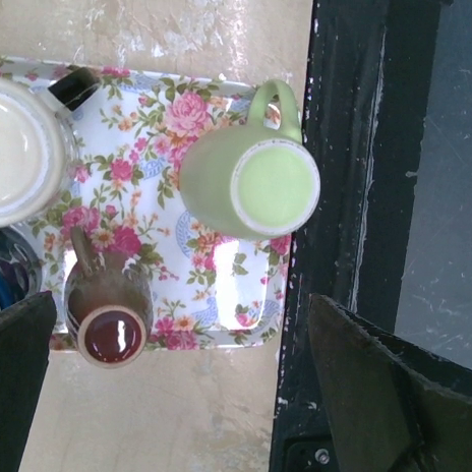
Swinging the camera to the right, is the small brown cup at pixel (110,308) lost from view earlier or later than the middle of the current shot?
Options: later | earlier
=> earlier
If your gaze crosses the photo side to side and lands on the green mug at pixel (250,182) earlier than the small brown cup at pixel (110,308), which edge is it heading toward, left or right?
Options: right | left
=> left
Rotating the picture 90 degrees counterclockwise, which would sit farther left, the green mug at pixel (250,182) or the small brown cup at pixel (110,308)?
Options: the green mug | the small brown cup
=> the green mug
